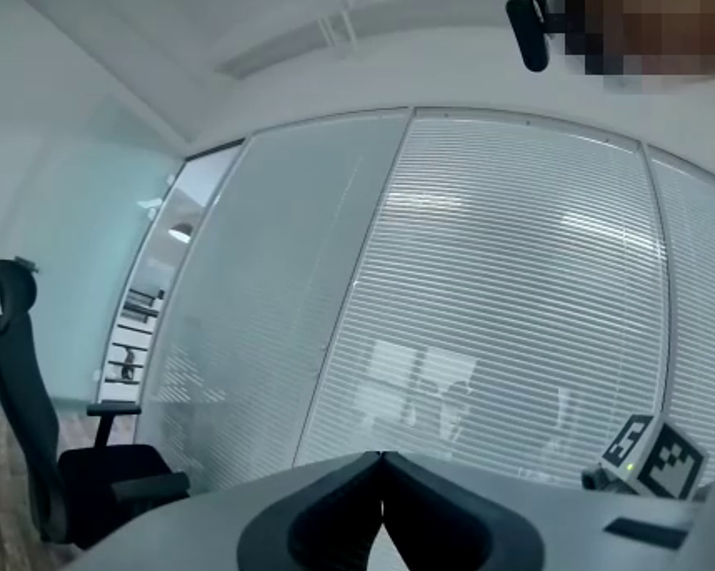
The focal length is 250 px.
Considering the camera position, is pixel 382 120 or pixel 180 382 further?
pixel 382 120

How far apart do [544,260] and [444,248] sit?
329mm

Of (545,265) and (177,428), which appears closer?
(545,265)

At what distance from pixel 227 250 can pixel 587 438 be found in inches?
64.14

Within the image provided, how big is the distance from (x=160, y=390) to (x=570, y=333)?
5.945ft

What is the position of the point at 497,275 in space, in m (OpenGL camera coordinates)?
(0.435, 0.042, -0.725)

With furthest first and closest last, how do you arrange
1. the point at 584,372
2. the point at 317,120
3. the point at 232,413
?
1. the point at 317,120
2. the point at 232,413
3. the point at 584,372

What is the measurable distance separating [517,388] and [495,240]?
477 millimetres

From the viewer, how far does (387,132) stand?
1158 mm

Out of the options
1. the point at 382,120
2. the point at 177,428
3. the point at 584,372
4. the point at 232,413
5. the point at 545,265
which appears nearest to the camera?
the point at 584,372

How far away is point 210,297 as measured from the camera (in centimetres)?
115.7

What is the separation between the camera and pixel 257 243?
116.2cm

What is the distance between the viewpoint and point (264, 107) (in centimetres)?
173.7

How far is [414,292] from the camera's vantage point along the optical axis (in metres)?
0.800

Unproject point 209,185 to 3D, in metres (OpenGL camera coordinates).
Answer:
(-1.236, 0.869, -1.950)

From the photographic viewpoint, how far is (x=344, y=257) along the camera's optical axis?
3.117 ft

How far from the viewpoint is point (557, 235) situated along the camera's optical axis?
0.701 metres

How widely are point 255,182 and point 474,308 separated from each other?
1.319 meters

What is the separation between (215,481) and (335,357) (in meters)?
0.788

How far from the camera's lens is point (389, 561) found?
457 millimetres

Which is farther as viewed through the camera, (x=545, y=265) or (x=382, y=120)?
(x=382, y=120)

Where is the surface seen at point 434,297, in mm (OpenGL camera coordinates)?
(241, -33, -770)

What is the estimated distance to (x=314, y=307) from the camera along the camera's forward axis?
914mm
